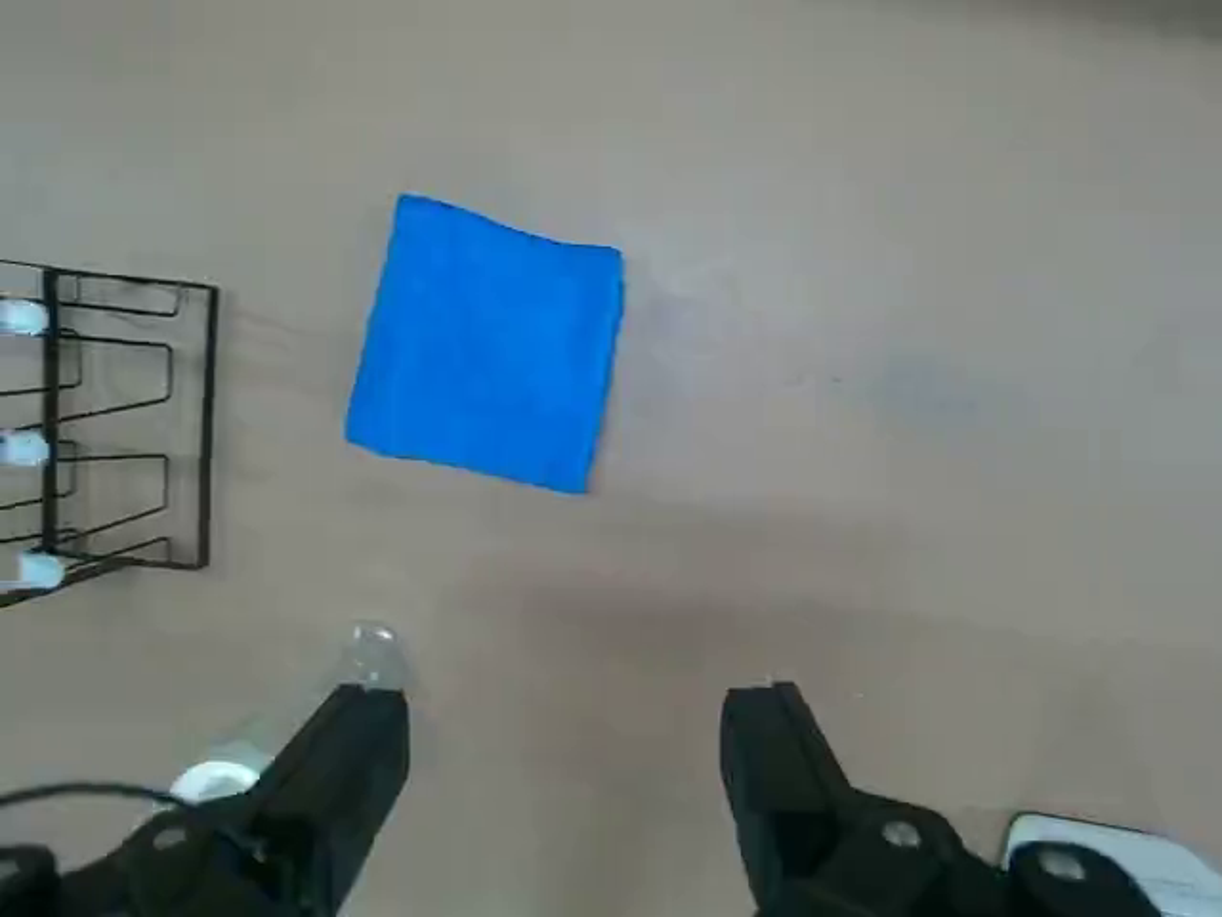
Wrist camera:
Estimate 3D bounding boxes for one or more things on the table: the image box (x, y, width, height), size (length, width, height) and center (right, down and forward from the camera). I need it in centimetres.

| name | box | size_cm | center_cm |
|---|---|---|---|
| blue cloth | [348, 195, 274, 298] | [18.6, 18.4, 3.5] | [-8.9, -8.1, 55.7] |

